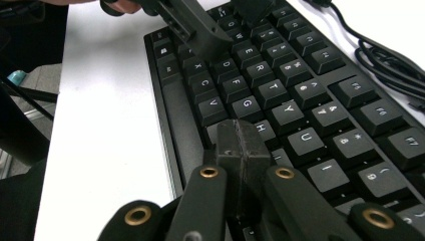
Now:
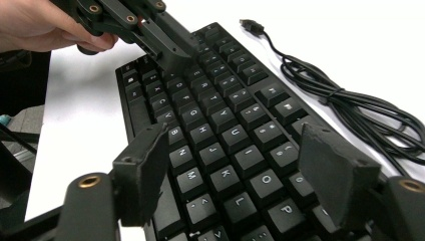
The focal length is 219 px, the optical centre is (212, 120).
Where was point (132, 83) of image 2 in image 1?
[166, 56]
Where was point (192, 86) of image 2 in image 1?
[244, 68]
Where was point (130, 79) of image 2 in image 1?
[163, 50]
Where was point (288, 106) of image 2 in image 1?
[381, 112]
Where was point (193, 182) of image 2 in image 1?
hidden
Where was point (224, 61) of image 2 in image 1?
[283, 39]
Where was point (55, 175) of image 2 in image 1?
[74, 157]
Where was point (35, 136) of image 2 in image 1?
[48, 95]
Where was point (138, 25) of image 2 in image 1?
out of view
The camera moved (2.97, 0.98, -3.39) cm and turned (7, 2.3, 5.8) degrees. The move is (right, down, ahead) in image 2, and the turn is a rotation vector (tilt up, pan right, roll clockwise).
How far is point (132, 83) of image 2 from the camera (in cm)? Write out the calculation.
In image 1: (166, 56)
Lens distortion: small
Without the rotation = (166, 56) rotated by (-7, -2.3, -5.8) degrees = (153, 89)
Parallax in x = 153 - 132 = 21 px
Pixels from centre = 153 - 212 = -59 px
Depth = (focal length * move right - pixels from centre * move ahead) / parallax = (219 * 2.97 - (-59) * (-3.39)) / 21 = (650.43 - 200.01) / 21 = 450.42 / 21 = 21.4 cm
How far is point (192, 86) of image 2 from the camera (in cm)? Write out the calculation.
In image 1: (244, 68)
Lens distortion: small
Without the rotation = (244, 68) rotated by (-7, -2.3, -5.8) degrees = (231, 93)
Parallax in x = 231 - 192 = 39 px
Pixels from centre = 231 - 212 = 19 px
Depth = (focal length * move right - pixels from centre * move ahead) / parallax = (219 * 2.97 - 19 * (-3.39)) / 39 = (650.43 - (-64.41)) / 39 = 714.84 / 39 = 18.3 cm
